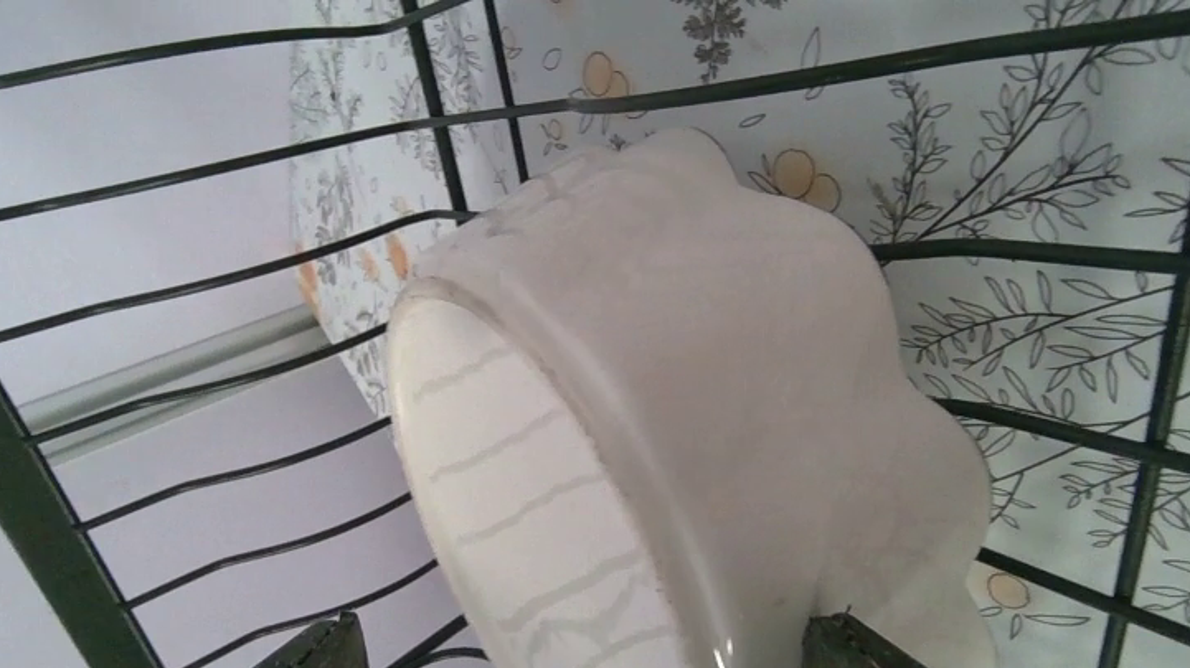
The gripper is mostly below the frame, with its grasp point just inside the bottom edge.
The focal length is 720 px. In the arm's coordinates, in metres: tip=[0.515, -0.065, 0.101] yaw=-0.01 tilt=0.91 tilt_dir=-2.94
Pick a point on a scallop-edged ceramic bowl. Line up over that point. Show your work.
Scallop-edged ceramic bowl: at (695, 477)
Spot straight below the gripper: (932, 404)
Gap right in the picture ≈ -0.001 m
Gap up in the picture ≈ 0.019 m (measured in the arm's xy plane; from this camera angle, the point appears below the landing spot)
Picture right, in the arm's axes = (cos(yaw), sin(yaw)) = (cos(-0.01), sin(-0.01)) = (1.000, -0.010)
Picture up, in the arm's axes = (-sin(yaw), cos(yaw)) = (0.010, 1.000)
Move = gap right * picture right + gap up * picture up = -0.001 * (1.000, -0.010) + 0.019 * (0.010, 1.000) = (-0.001, 0.019) m
Target = tip + move = (0.515, -0.065) + (-0.001, 0.019) = (0.514, -0.046) m
Length of the move = sqrt((-0.001)^2 + 0.019^2) = 0.019 m
Lined up to begin with (within 0.02 m)? 0.019 < 0.02, so yes
